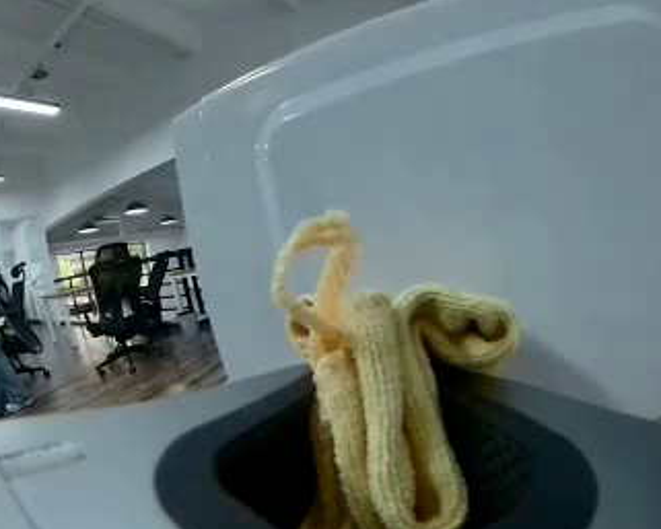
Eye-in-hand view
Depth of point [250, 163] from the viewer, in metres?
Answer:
~0.147 m
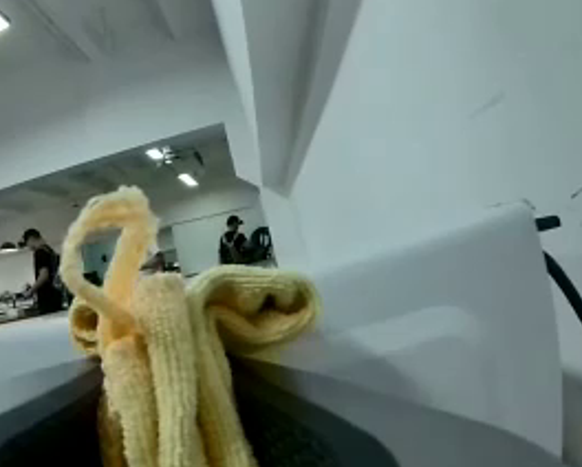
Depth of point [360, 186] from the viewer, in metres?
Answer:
~0.808 m
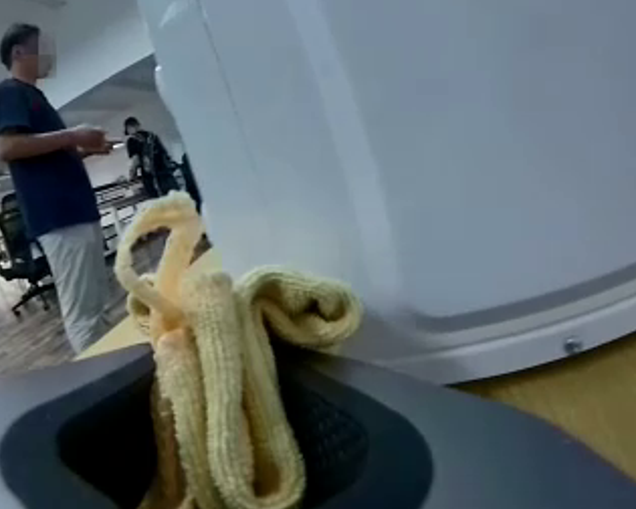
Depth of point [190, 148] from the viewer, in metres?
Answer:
~0.111 m
